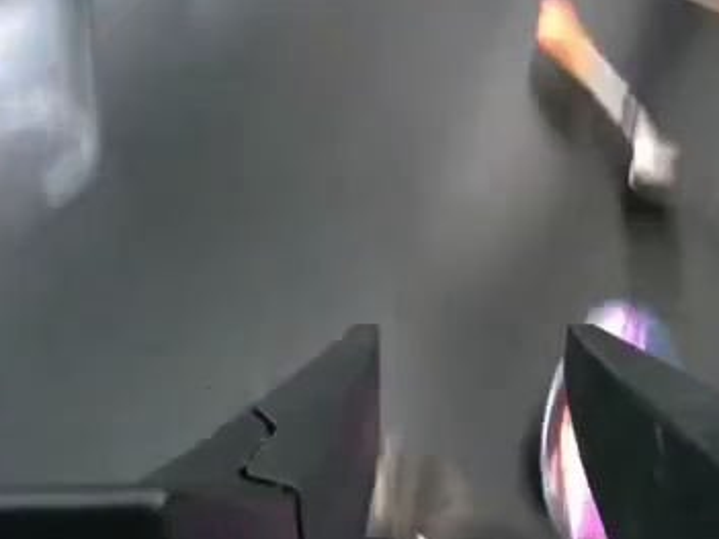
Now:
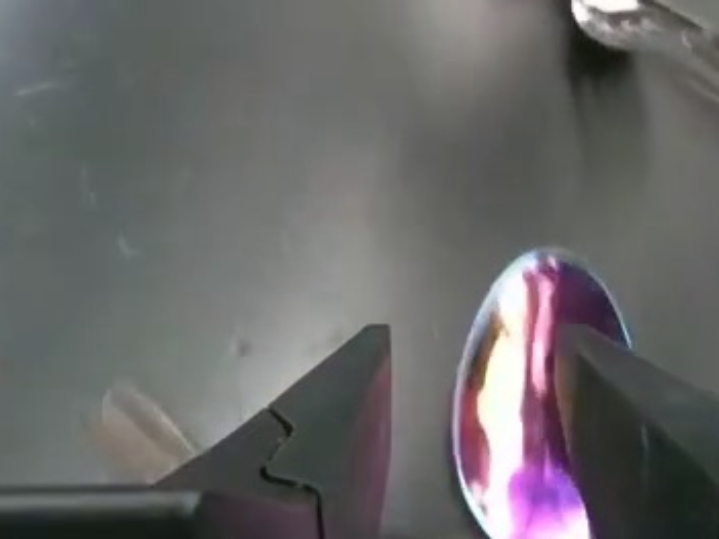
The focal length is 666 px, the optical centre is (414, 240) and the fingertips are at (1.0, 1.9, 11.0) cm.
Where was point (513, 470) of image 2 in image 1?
[582, 506]
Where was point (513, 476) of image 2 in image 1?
[583, 508]
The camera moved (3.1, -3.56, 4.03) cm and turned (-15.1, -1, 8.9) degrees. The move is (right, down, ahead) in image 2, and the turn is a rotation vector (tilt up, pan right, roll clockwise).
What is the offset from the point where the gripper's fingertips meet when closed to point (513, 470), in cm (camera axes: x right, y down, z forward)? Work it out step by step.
Match in image 1: (582, 506)
Lens distortion: small
Corrected for the turn = (582, 506) rotated by (15.1, 1, -8.9) degrees = (608, 292)
Shift in y = 292 - 470 = -178 px
Pixels from centre = 292 - 240 = 52 px
Depth = (focal length × move down - pixels from centre × move ahead) / shift = (666 × (-3.56) - 52 × 4.03) / (-178) = (-2370.96 - 209.56) / (-178) = -2580.52 / (-178) = 14.5 cm
Right of the camera = (x - centre x) × depth / focal length = (513 - 414) × 14.5 / 666 = 2.2 cm
Down from the camera = (y - centre y) × depth / focal length = (470 - 240) × 14.5 / 666 = 5.0 cm
From the fingertips = (right, down, depth) - fingertips = (2.2, 5.0, 14.5) - (1.0, 1.9, 11.0) = (1.2, 3.1, 3.5) cm
If I closed now, would that point be between the fingertips? no
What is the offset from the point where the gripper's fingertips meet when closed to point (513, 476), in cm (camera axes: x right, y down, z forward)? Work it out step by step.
Match in image 1: (583, 508)
Lens distortion: small
Corrected for the turn = (583, 508) rotated by (15.1, 1, -8.9) degrees = (609, 293)
Shift in y = 293 - 476 = -183 px
Pixels from centre = 293 - 240 = 53 px
Depth = (focal length × move down - pixels from centre × move ahead) / shift = (666 × (-3.56) - 53 × 4.03) / (-183) = (-2370.96 - 213.59) / (-183) = -2584.55 / (-183) = 14.1 cm
Right of the camera = (x - centre x) × depth / focal length = (513 - 414) × 14.1 / 666 = 2.1 cm
Down from the camera = (y - centre y) × depth / focal length = (476 - 240) × 14.1 / 666 = 5.0 cm
From the fingertips = (right, down, depth) - fingertips = (2.1, 5.0, 14.1) - (1.0, 1.9, 11.0) = (1.1, 3.1, 3.1) cm
If I closed now, would that point be between the fingertips? no
